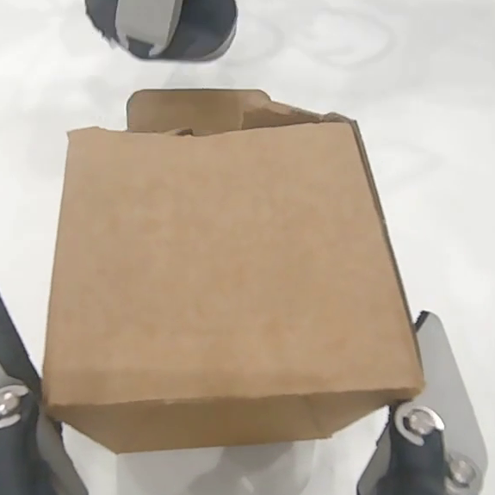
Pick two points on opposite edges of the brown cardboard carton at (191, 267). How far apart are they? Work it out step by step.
True size ≈ 8.0 cm
Edge pixels: (54, 277), (392, 254)
Size in pixels = √((392 − 54)² + (277 − 254)²) = 339 px
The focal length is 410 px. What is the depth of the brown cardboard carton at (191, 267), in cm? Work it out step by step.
Distance from the camera = focal length × true size ÷ size in pixels = 410 × 8.0 ÷ 339 = 9.7 cm
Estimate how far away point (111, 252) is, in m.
0.097
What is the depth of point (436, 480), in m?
0.076
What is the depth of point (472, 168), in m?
0.221
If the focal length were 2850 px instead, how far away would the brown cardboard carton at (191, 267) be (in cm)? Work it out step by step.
Distance from the camera = focal length × true size ÷ size in pixels = 2850 × 8.0 ÷ 339 = 67.3 cm
